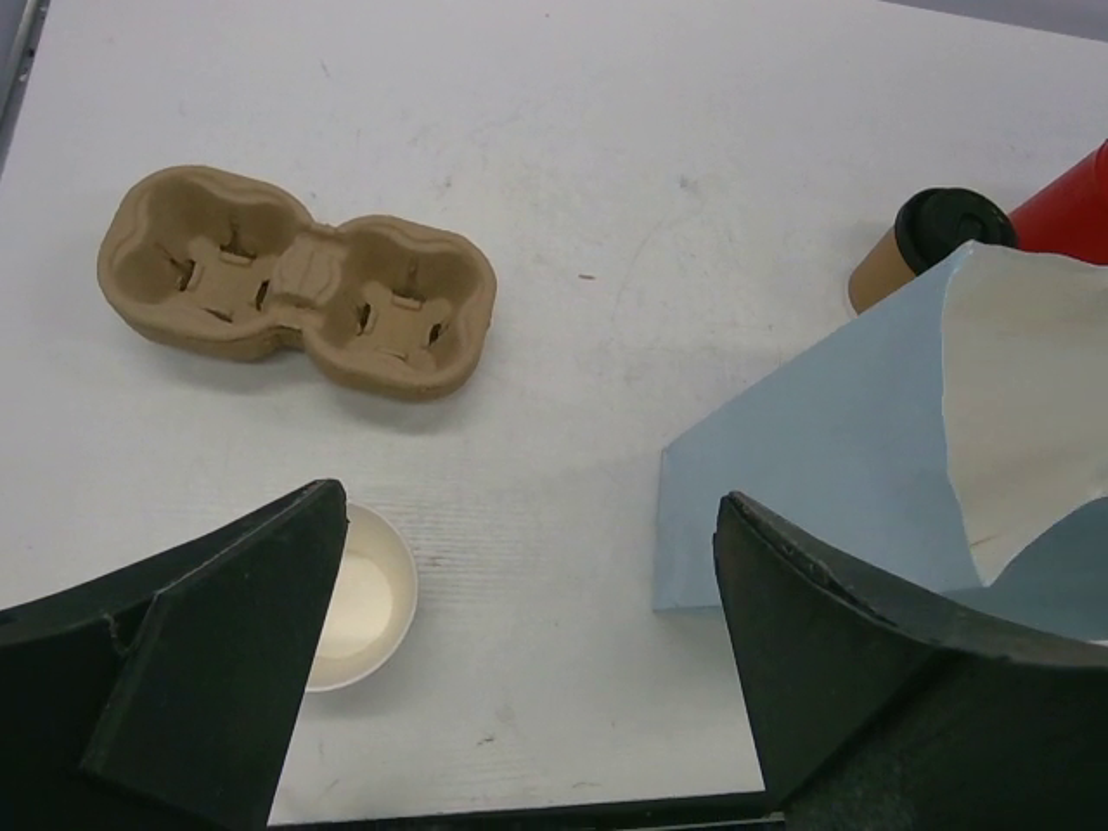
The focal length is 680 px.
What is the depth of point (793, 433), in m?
0.294
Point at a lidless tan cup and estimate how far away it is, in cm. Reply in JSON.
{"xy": [360, 598], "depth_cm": 39.9}
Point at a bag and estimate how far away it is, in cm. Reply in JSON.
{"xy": [831, 468], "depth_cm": 26.2}
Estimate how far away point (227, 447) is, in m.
0.413
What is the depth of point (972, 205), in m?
0.460
